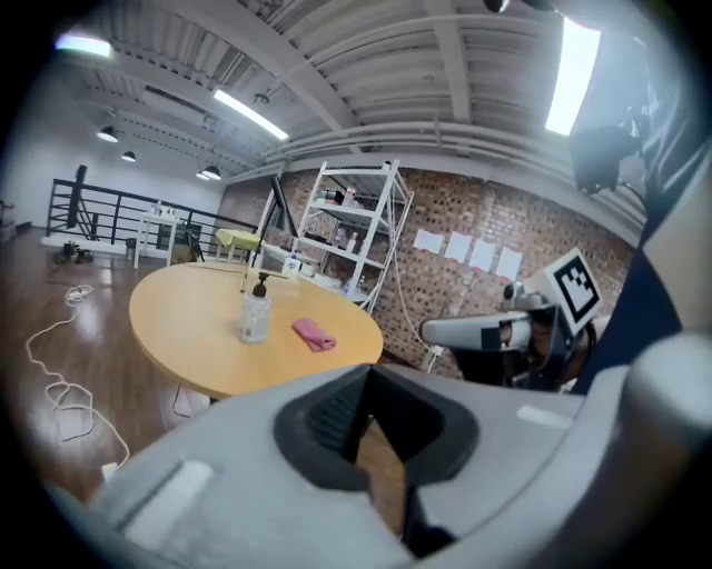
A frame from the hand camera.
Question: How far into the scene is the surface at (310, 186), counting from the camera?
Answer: 2.70 m.

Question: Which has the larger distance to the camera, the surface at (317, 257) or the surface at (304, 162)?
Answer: The surface at (304, 162).

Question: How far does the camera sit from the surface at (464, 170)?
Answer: 1.53 m.

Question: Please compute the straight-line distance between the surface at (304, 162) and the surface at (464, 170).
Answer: 2.96 m.

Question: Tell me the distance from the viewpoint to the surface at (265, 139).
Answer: 2.36 m.

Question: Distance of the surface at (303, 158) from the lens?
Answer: 2.91 m.

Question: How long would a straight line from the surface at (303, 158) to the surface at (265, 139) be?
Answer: 0.85 m.

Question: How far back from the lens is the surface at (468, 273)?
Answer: 1.49 m.

